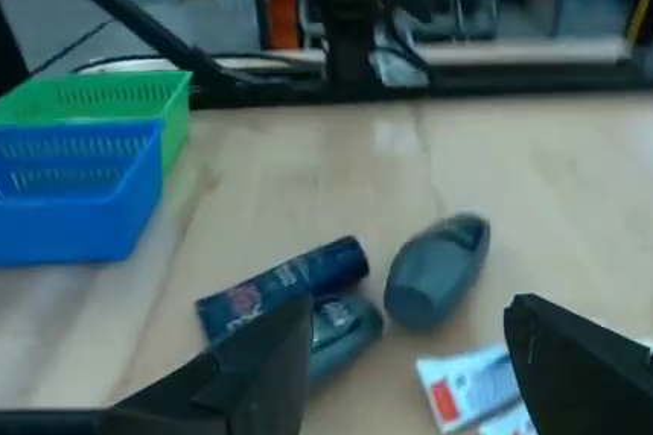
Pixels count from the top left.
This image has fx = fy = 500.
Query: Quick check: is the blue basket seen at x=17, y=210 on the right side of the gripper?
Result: no
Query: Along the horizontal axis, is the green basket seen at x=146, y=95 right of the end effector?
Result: no
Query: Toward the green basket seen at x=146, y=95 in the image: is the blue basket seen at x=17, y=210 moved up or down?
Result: up
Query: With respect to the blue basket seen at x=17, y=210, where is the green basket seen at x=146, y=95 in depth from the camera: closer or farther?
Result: farther
